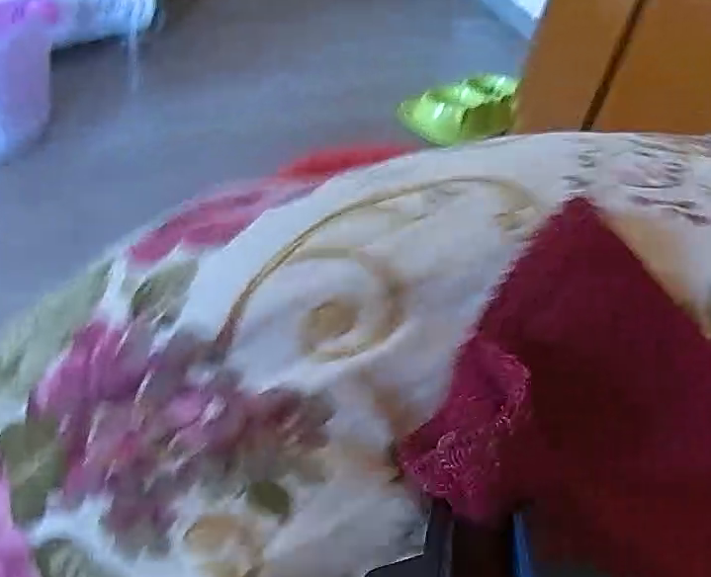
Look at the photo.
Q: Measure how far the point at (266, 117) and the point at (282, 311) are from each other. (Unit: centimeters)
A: roughly 118.2 centimeters
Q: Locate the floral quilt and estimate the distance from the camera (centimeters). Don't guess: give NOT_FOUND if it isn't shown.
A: (247, 341), 13.7 centimeters
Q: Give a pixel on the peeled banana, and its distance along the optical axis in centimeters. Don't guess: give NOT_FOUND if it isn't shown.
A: NOT_FOUND
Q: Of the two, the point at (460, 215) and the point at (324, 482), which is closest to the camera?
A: the point at (324, 482)
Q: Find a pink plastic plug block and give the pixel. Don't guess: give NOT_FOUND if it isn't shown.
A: NOT_FOUND
